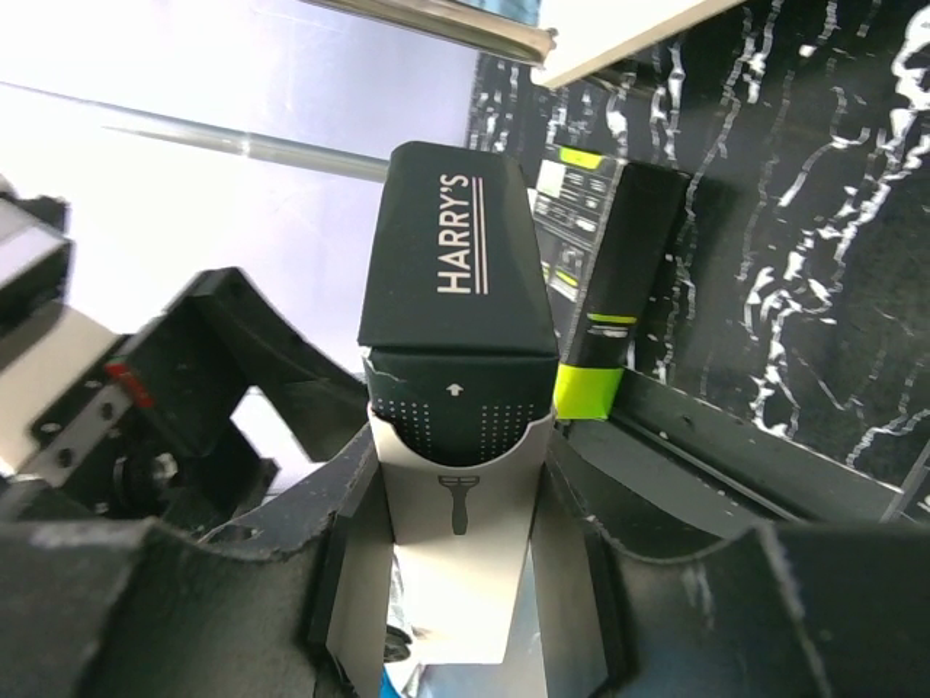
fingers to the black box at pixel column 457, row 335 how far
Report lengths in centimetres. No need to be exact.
6
